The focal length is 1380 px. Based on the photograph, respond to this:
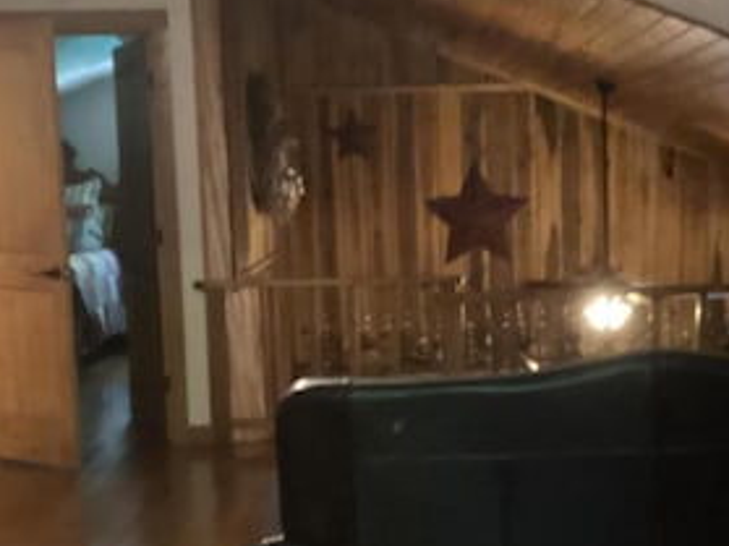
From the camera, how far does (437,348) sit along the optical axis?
6688mm

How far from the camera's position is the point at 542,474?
241cm

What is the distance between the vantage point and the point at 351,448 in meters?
2.44

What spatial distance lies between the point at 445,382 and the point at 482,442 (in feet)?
0.41

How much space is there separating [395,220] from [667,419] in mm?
6542

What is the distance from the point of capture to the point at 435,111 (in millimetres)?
8786

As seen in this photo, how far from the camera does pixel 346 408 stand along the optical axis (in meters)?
2.43

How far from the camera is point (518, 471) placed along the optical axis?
2.42 metres

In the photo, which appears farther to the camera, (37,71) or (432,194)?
(432,194)

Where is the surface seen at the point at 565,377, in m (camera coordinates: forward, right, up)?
(2.40, 0.35, -0.18)

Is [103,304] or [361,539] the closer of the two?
[361,539]

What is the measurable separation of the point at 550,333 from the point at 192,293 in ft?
5.64

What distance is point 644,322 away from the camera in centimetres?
647

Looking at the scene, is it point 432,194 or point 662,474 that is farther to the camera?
point 432,194

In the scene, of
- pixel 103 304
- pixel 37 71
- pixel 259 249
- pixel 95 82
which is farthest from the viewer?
pixel 95 82

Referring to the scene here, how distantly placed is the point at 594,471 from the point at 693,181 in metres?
6.56

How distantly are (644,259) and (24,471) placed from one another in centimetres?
425

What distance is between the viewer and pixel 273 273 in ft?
26.7

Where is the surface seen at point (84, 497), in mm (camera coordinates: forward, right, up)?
(5801, -1151, -934)

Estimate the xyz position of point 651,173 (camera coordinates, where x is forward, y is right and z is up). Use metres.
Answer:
(8.73, 1.83, 0.63)

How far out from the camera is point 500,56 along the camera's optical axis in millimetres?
8290

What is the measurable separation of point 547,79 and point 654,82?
1532 millimetres

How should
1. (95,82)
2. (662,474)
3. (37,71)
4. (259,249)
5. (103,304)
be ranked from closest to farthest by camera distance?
1. (662,474)
2. (37,71)
3. (259,249)
4. (103,304)
5. (95,82)
